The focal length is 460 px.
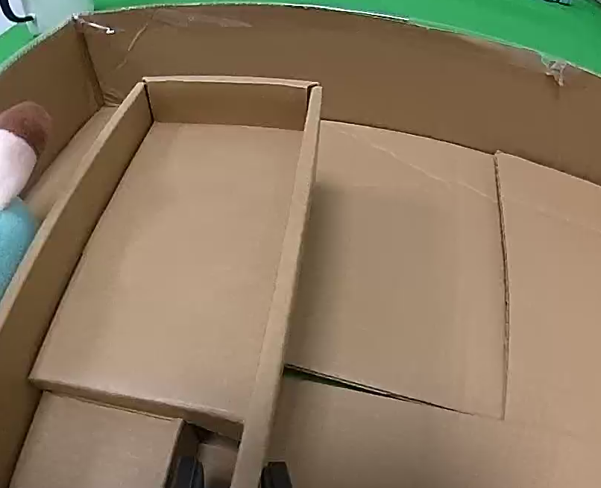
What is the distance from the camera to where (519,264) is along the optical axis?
205mm

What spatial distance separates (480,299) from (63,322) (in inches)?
6.65

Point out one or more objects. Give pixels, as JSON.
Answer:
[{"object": "stiff cardboard divider", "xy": [278, 299]}]

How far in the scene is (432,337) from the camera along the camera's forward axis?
0.592ft

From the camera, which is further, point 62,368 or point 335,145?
point 335,145

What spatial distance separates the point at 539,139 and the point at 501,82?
0.043 metres

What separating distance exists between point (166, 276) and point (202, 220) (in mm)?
27

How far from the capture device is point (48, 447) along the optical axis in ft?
0.378

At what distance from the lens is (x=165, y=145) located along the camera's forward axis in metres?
0.196

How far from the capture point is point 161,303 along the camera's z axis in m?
0.141

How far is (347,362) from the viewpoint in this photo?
172 mm

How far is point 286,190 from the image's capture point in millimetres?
174

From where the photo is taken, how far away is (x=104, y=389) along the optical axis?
12.1 cm

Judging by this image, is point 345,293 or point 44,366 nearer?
point 44,366

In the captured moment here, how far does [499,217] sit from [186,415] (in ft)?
0.607

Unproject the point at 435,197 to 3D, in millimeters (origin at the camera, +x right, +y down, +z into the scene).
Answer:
(71, -27, 236)

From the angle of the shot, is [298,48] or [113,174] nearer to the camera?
[113,174]

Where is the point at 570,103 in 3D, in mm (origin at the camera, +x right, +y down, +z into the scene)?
(163, -93, 235)
